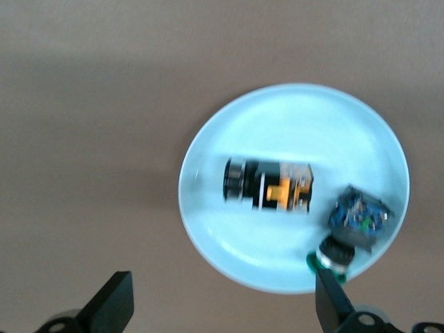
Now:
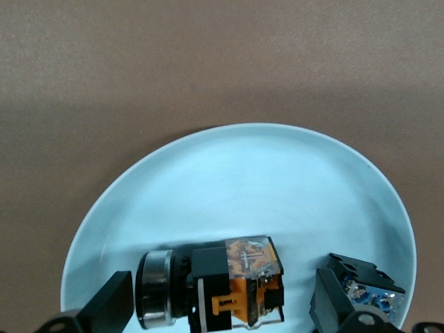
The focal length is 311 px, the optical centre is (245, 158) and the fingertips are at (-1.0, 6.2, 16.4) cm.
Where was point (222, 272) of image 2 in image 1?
[276, 172]
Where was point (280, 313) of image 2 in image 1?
[307, 208]
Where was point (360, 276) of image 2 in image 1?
[365, 197]
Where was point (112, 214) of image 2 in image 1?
[214, 130]
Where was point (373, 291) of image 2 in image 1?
[371, 207]
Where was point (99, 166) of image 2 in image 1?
[209, 101]
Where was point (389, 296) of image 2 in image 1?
[382, 215]
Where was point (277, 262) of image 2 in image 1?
[310, 175]
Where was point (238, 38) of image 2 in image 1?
[307, 28]
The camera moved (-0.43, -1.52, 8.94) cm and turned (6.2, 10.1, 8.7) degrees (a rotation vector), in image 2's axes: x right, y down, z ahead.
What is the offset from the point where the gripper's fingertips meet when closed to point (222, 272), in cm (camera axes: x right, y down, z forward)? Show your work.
In image 1: (276, 172)
Lens distortion: small
With the camera's turn undone = (276, 172) rotated by (-6.2, -10.1, -8.7) degrees = (226, 205)
Disparity in y = 205 - 272 = -67 px
Pixels from centre = 205 - 158 = 47 px
Depth = (focal length × move down - pixels from centre × move ahead) / disparity = (311 × (-1.52) - 47 × 8.94) / (-67) = (-472.72 - 420.18) / (-67) = -892.9 / (-67) = 13.3 cm
Right of the camera = (x - centre x) × depth / focal length = (222 - 245) × 13.3 / 311 = -1.0 cm
Down from the camera = (y - centre y) × depth / focal length = (272 - 158) × 13.3 / 311 = 4.9 cm
From the fingertips = (right, down, depth) - fingertips = (-1.0, 4.9, 13.3) - (-1.0, 6.2, 16.4) = (0.0, -1.3, -3.1) cm
Is that point where the fingertips would close? maybe
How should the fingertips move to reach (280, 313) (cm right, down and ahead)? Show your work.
In image 1: (307, 208)
Lens distortion: small
With the camera's turn undone = (307, 208) rotated by (-6.2, -10.1, -8.7) degrees = (262, 236)
Disparity in y = 236 - 313 = -77 px
Pixels from centre = 236 - 158 = 78 px
Depth = (focal length × move down - pixels from centre × move ahead) / disparity = (311 × (-1.52) - 78 × 8.94) / (-77) = (-472.72 - 697.32) / (-77) = -1170.04 / (-77) = 15.2 cm
Right of the camera = (x - centre x) × depth / focal length = (280 - 245) × 15.2 / 311 = 1.7 cm
Down from the camera = (y - centre y) × depth / focal length = (313 - 158) × 15.2 / 311 = 7.6 cm
From the fingertips = (right, down, depth) - fingertips = (1.7, 7.6, 15.2) - (-1.0, 6.2, 16.4) = (2.7, 1.4, -1.2) cm
Is that point where the fingertips would close? maybe
